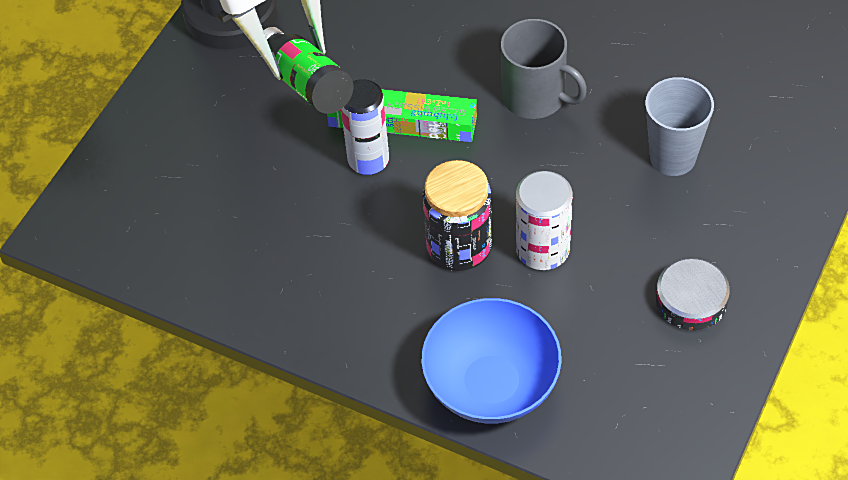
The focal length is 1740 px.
is the bowl located at (x=491, y=360) further away than 1 metre from cam
(yes/no)
Yes

What distance is there between the can located at (x=692, y=294) and the spot at (x=429, y=122), in m?
The can located at (x=692, y=294) and the spot at (x=429, y=122) are 0.41 metres apart.

Measure the straight-line distance from the mug located at (x=536, y=83) to the bowl located at (x=491, y=360). [m]
The straight-line distance between the mug located at (x=536, y=83) and the bowl located at (x=491, y=360) is 0.37 metres.

